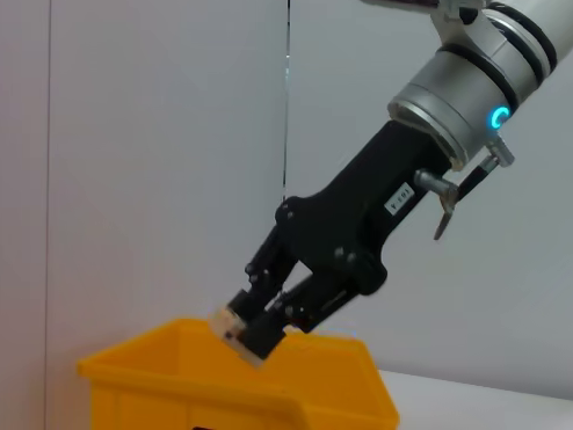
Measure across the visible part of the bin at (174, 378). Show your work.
Physical span: about 23.4 cm
Opposite edges: (81, 374), (378, 374)
Span in the image = 378 - 81 = 297 px
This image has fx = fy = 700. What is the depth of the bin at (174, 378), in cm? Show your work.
Depth = focal length * physical span / span in the image = 700 * 23.4 / 297 = 55.2 cm
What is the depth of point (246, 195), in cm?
85.5
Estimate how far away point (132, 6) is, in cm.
65.5
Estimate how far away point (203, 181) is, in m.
0.769
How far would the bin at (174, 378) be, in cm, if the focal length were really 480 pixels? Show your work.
Depth = focal length * physical span / span in the image = 480 * 23.4 / 297 = 37.8 cm
